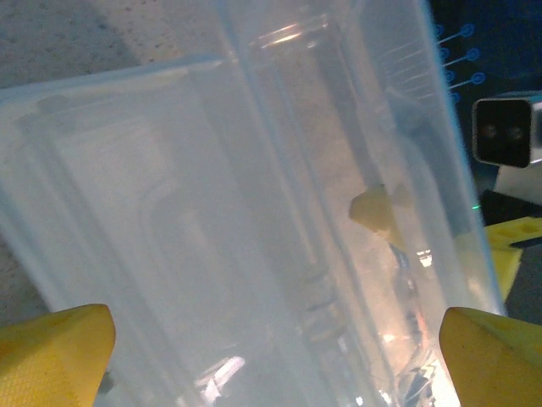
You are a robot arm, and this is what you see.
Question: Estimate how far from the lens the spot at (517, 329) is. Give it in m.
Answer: 0.074 m.

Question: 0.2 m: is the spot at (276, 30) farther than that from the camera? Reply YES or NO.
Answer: YES.

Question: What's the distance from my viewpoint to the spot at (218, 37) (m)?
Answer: 0.297 m.

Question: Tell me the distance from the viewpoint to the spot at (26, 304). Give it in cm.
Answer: 17.2 cm.

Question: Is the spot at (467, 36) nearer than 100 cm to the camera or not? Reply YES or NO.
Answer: YES.

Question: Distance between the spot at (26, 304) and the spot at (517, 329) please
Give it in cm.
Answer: 21.1 cm.

